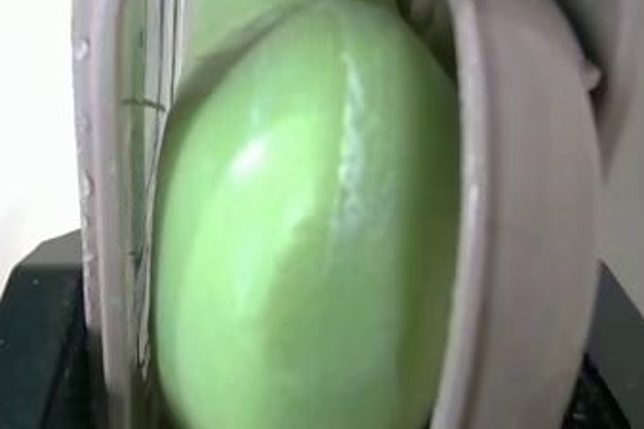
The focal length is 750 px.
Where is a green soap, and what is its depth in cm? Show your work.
Position in the image: (298, 264)
Opposite edges: (154, 263), (451, 275)
Size in the image = √((451 − 154)² + (275 − 263)²) = 297 px
True size ≈ 2.3 cm
Distance = focal length × true size / size in the image = 750 × 2.3 / 297 = 5.8 cm
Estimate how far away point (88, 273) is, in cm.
6.3
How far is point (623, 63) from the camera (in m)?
0.062
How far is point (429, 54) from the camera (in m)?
0.057
